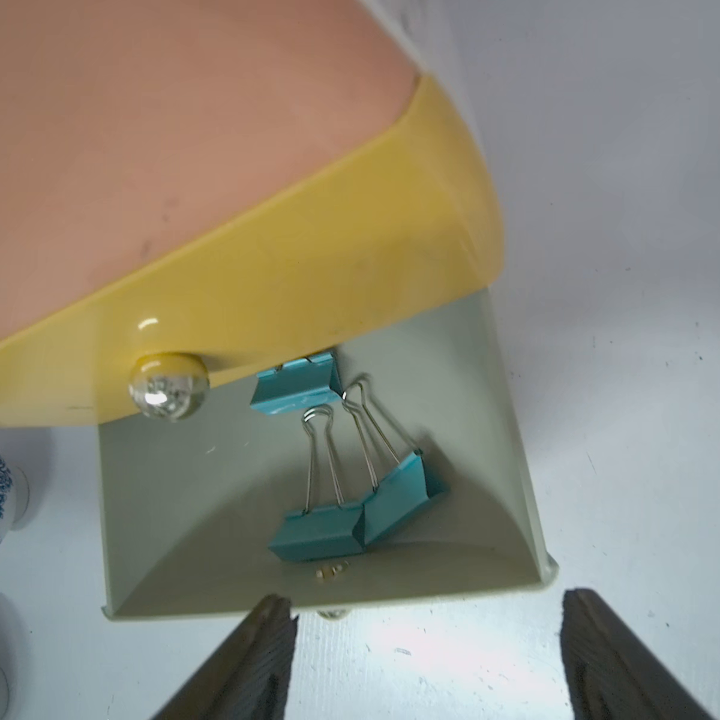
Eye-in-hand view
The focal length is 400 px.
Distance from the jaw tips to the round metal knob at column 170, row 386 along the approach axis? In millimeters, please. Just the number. 38
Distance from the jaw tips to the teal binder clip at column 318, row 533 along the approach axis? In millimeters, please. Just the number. 92
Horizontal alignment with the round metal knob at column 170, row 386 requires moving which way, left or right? left
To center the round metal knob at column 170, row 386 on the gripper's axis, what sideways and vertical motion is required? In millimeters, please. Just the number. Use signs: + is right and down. [-67, -33]
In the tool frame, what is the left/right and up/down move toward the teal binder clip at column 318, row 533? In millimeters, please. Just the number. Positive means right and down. [-41, 79]
